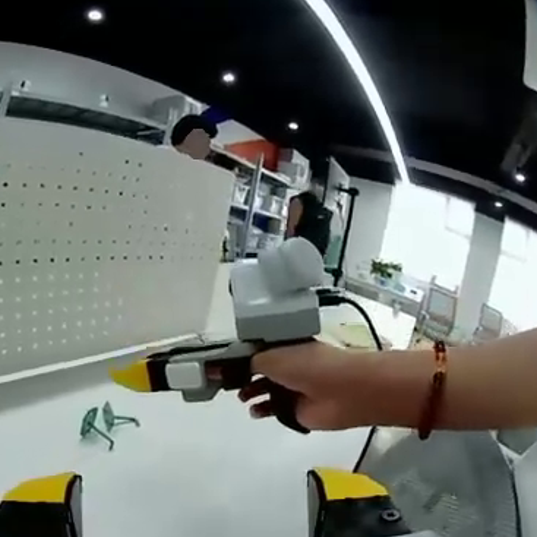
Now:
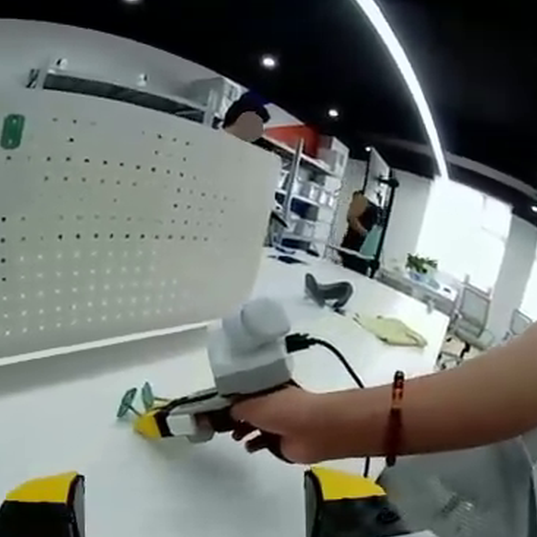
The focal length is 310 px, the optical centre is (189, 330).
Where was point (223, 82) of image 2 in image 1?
[182, 100]
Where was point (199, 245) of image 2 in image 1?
[155, 264]
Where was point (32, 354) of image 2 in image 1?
out of view
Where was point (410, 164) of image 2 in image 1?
[370, 172]
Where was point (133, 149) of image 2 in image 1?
[89, 173]
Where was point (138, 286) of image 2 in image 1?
[96, 307]
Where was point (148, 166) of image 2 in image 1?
[101, 188]
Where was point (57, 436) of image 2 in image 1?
[23, 457]
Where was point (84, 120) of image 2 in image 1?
[39, 146]
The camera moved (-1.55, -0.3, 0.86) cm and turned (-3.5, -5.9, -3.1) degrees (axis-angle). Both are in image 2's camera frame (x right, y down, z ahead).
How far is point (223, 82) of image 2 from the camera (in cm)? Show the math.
Match in image 1: (182, 100)
Lens distortion: too large to triangulate
Depth by eye ≈ 224.6 cm
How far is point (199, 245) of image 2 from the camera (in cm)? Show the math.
Match in image 1: (155, 264)
Lens distortion: small
Without the rotation = (155, 264) rotated by (3.5, 5.9, 3.1) degrees = (191, 243)
Shift in x = 191 - 199 = -8 px, too small to triangulate
Depth by eye ≈ 52.7 cm
